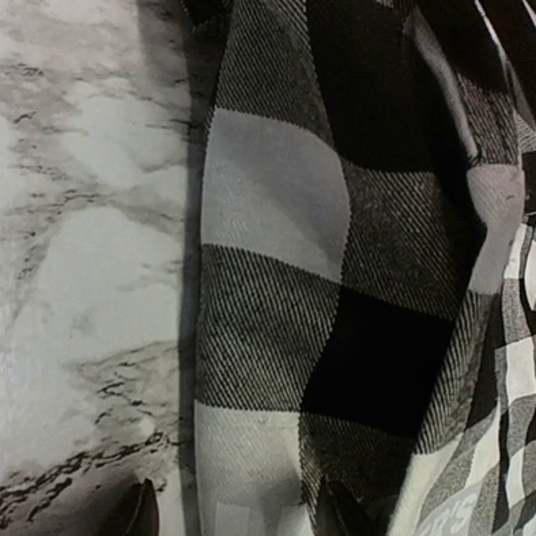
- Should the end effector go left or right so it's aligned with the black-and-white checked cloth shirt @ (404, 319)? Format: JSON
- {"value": "right"}
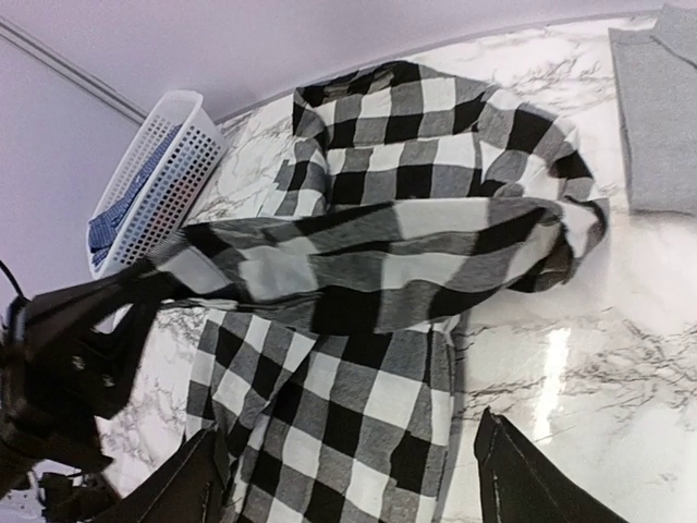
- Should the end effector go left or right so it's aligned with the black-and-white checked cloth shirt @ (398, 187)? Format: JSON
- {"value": "right"}
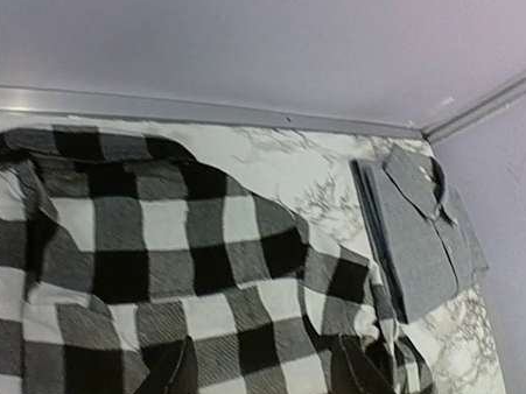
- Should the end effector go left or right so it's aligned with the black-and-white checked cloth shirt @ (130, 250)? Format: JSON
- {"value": "left"}
